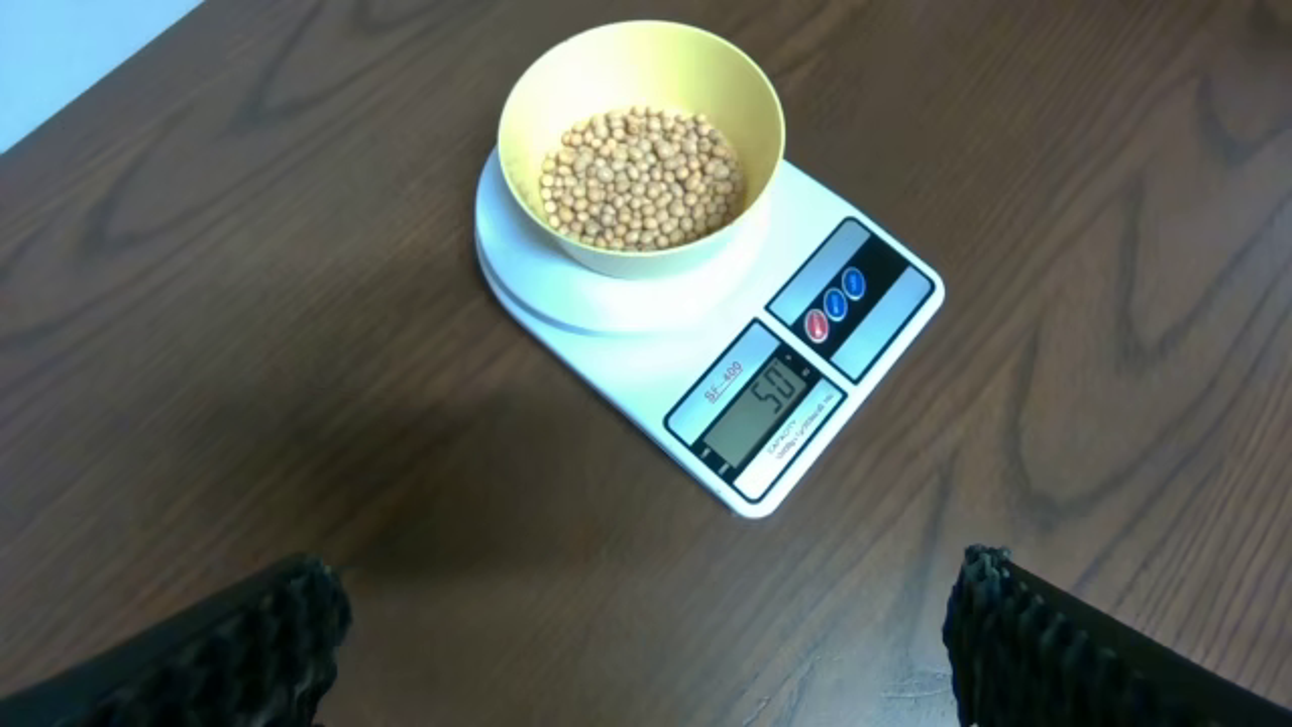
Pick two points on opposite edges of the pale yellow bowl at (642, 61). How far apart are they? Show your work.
Real span ≈ 11.7 cm
Edge pixels: (527, 209), (767, 79)
Span in pixels = √((767 − 527)² + (209 − 79)²) = 273 px
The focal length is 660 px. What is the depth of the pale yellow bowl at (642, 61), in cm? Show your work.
Depth = focal length × real span ÷ span in pixels = 660 × 11.7 ÷ 273 = 28.3 cm
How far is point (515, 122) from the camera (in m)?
0.281
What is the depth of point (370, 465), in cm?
31.1
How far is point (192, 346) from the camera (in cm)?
33.8
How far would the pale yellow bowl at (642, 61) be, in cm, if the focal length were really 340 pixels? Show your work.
Depth = focal length × real span ÷ span in pixels = 340 × 11.7 ÷ 273 = 14.6 cm
